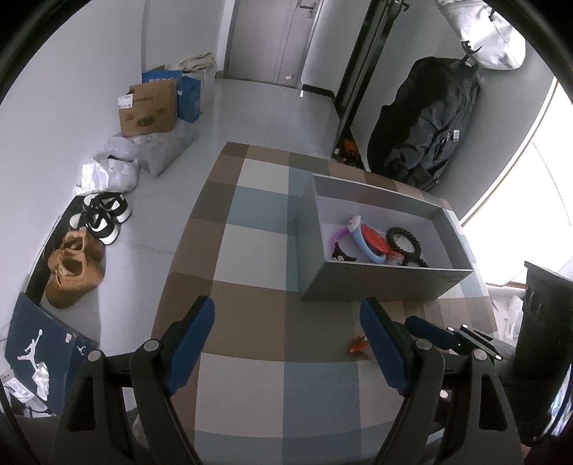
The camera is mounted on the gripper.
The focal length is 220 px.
**Is the distance from the camera to point (394, 356) smaller than the distance from the camera to point (322, 334)? Yes or no?**
Yes.

**What's the distance to point (149, 95) from the camera position? Answer in cm. Number only.**
64.1

**If I'm looking through this camera, how far away is point (212, 66)? Answer in cm. Number only.**
99.5

**Give me the direct distance from point (322, 334) to point (394, 356). Answer in cm. Number only.**
11.0

